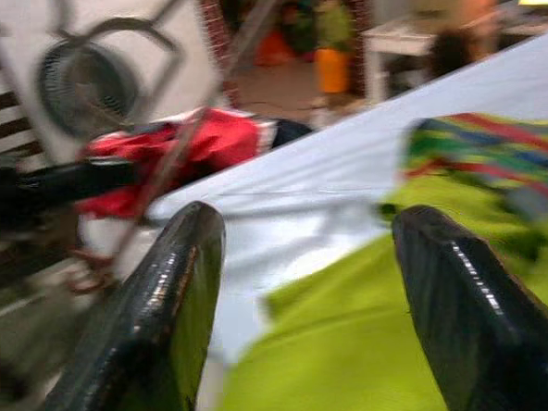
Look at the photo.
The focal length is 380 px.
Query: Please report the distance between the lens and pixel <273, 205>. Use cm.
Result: 31.7 centimetres
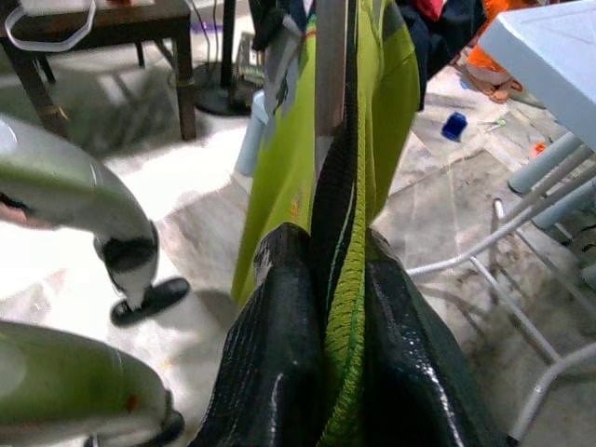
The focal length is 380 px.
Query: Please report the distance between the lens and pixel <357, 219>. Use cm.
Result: 6.7 centimetres
